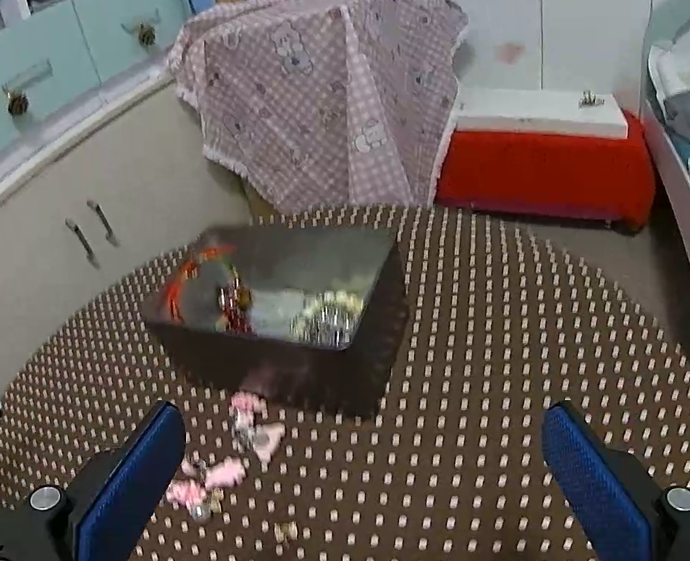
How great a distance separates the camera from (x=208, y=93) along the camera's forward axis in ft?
3.355

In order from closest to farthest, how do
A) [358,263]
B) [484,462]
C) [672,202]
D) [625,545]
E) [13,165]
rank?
[625,545]
[484,462]
[358,263]
[13,165]
[672,202]

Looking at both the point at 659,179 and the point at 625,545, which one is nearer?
the point at 625,545

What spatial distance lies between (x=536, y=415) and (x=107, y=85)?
43.18 inches

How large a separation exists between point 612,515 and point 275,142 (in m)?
1.099

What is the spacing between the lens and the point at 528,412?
0.226m

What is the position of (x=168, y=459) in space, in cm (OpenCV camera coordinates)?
(-4.4, 4.4, 9.9)

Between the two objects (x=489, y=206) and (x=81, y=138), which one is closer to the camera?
(x=81, y=138)

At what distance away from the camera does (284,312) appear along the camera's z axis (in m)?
0.319

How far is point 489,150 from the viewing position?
127.8 centimetres

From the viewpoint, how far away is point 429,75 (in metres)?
1.183

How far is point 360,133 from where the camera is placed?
2.975 ft

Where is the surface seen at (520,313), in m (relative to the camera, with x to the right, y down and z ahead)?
(0.116, 0.022, 0.279)

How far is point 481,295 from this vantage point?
29.8 cm

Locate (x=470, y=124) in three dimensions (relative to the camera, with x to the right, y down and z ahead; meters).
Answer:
(0.389, -0.487, 1.298)

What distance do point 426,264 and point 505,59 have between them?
137.7 centimetres

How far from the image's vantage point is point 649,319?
0.809 ft

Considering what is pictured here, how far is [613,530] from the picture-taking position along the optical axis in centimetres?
6.5

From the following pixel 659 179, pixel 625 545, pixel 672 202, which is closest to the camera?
pixel 625 545

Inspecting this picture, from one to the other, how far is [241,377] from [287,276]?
90 mm

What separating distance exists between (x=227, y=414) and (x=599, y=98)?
151.6cm

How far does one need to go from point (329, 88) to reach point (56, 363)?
79.4 centimetres

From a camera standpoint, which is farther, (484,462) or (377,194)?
(377,194)
